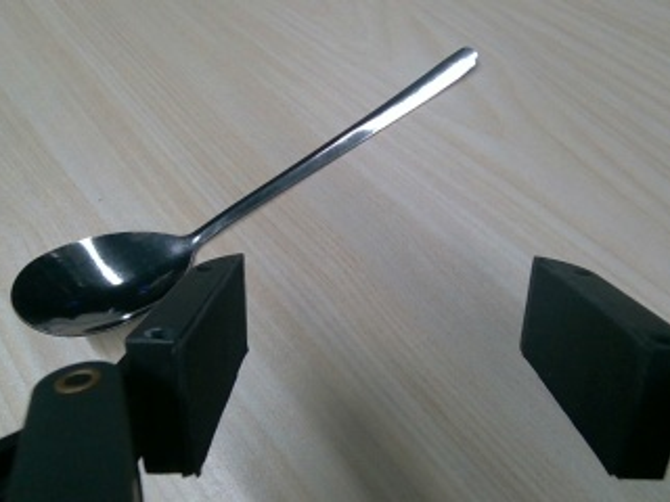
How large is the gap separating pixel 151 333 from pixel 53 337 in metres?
0.100

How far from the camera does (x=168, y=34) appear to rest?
198mm

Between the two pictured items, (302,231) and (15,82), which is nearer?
(302,231)

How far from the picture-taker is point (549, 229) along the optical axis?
0.154 meters

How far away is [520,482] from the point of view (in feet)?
0.407

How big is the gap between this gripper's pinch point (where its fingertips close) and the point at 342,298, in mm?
37

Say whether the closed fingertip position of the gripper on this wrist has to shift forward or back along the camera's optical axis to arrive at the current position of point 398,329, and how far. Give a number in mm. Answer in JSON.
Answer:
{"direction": "forward", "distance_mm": 30}

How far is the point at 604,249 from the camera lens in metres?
0.150

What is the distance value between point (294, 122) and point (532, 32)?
109 millimetres

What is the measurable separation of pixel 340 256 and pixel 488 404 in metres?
0.065

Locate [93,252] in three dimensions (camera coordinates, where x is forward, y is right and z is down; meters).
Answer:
(0.141, -0.074, 0.000)

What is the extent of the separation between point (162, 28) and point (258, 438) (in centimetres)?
17.5

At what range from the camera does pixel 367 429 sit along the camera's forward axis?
13.1cm

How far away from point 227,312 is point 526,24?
0.597 feet

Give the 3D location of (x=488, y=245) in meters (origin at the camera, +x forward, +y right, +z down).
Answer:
(0.152, 0.052, -0.002)

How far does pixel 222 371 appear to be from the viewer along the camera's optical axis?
0.086m

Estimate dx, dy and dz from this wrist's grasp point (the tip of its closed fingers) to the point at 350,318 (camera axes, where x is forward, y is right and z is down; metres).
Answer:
(0.032, -0.005, 0.015)

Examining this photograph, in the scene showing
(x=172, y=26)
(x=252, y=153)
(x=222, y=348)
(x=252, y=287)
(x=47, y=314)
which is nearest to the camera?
(x=222, y=348)

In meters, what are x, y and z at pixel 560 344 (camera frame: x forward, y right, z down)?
(0.085, 0.042, 0.018)

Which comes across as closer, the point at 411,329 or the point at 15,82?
the point at 411,329

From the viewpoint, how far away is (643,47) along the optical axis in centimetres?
18.4

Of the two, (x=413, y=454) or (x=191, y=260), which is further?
(x=191, y=260)

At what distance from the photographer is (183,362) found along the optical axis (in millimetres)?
67

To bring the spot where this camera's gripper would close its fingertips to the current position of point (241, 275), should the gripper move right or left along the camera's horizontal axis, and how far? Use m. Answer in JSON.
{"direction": "left", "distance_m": 0.031}

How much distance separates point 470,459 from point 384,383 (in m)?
0.031

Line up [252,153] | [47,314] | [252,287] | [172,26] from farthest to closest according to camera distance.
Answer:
[172,26]
[252,153]
[252,287]
[47,314]

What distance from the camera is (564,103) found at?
0.174m
